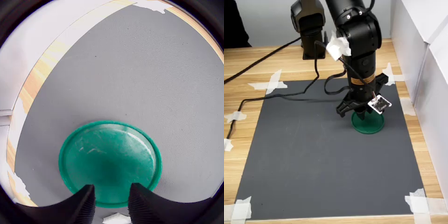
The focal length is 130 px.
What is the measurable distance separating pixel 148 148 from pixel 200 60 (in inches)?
4.39

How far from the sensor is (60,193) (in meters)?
0.10

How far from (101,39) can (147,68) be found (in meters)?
0.05

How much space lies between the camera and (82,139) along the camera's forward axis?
0.10 m

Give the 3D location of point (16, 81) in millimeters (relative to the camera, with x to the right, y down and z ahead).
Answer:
(-103, -35, 94)

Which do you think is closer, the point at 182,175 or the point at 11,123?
the point at 182,175

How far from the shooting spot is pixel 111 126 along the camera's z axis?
0.314 feet

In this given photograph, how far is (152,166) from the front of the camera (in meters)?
0.09

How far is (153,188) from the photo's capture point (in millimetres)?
89

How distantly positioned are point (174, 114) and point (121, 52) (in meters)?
0.07

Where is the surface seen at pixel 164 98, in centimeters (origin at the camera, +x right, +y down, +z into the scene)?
(4.1, -1.1, 9.6)

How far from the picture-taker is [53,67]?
106mm

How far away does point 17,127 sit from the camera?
0.11 metres

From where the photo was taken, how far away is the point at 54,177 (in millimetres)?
104

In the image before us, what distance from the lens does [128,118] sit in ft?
0.32

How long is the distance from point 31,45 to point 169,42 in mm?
138

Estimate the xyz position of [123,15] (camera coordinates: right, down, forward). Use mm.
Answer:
(13, -111, 101)

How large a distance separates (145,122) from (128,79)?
0.115 ft
